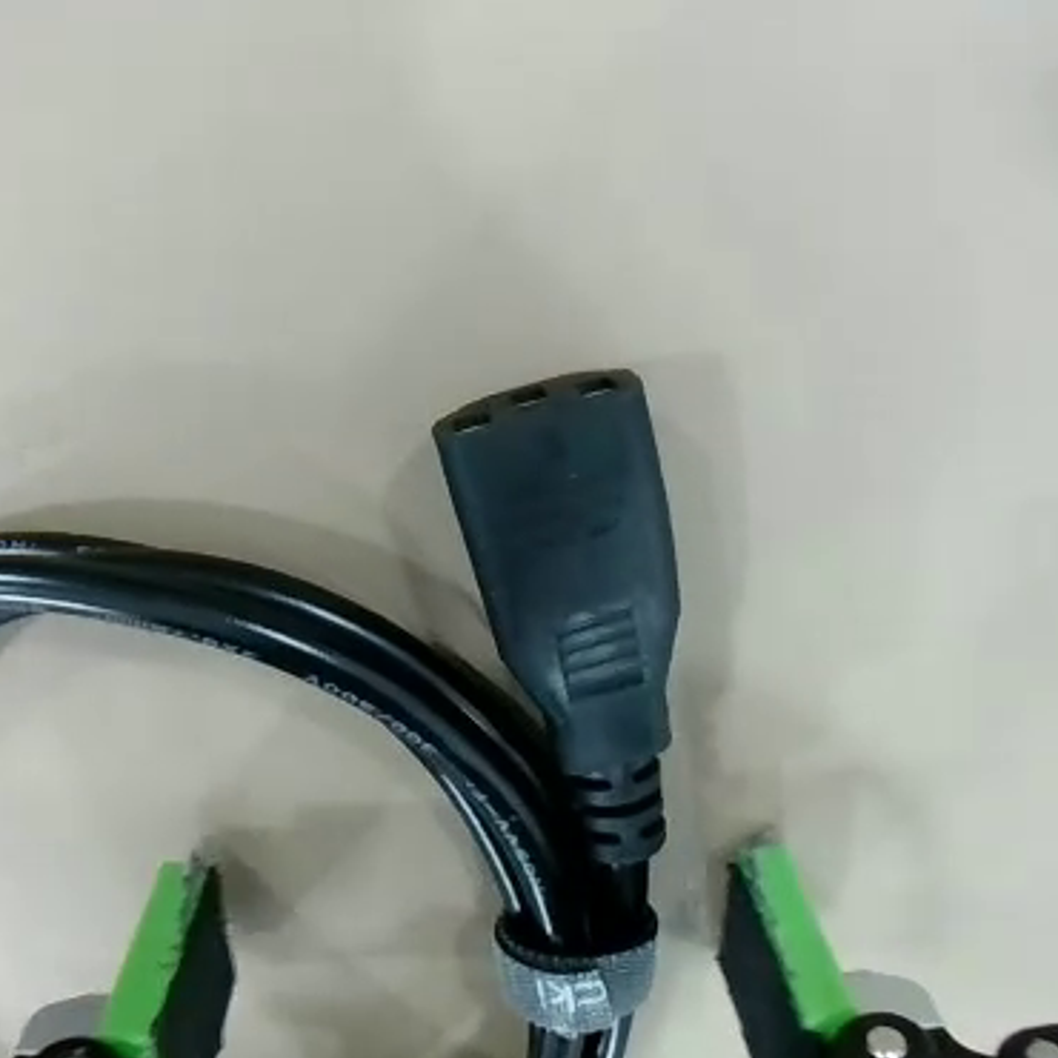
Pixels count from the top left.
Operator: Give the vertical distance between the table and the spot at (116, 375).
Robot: roughly 0.0 inches
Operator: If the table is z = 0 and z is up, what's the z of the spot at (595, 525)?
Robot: roughly 0.7 inches
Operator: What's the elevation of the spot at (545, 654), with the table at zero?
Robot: roughly 0.7 inches
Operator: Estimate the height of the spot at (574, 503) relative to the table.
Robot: roughly 0.7 inches
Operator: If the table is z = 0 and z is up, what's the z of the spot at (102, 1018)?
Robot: roughly 1.7 inches
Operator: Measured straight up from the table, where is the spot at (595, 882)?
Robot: roughly 0.6 inches
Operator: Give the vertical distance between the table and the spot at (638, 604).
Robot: roughly 0.7 inches
